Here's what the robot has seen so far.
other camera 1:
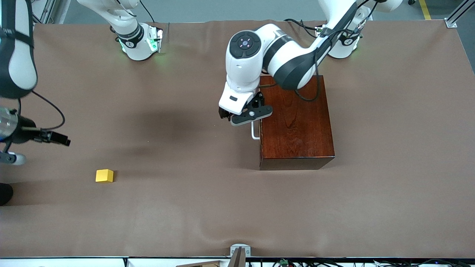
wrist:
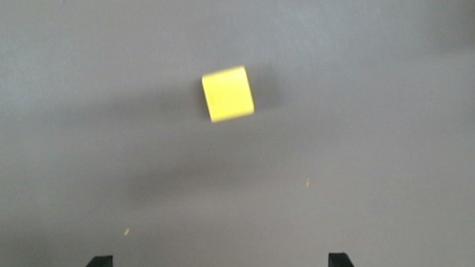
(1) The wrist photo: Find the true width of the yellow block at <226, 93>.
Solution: 0.054m.
